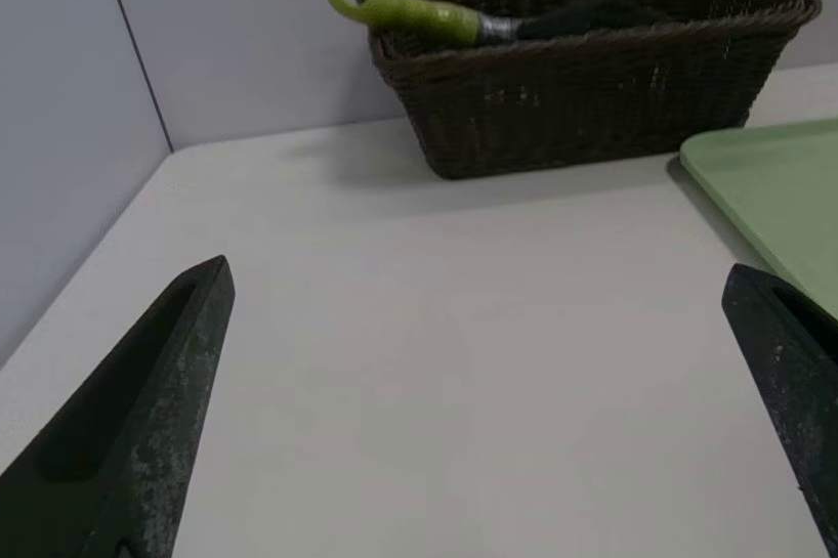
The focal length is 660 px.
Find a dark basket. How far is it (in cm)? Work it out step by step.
Position in the image: (601, 95)
Opposite edges: (396, 92), (790, 39)
Apparent size = √((790 - 396)² + (92 - 39)²) = 398 px
Real size ≈ 25.5 cm
Depth = focal length × real size / apparent size = 660 × 25.5 / 398 = 42.3 cm
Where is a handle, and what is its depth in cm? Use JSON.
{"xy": [369, 3], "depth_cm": 47.2}
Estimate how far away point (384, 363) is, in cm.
32.9
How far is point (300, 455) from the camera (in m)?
0.285
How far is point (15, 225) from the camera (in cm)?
40.8
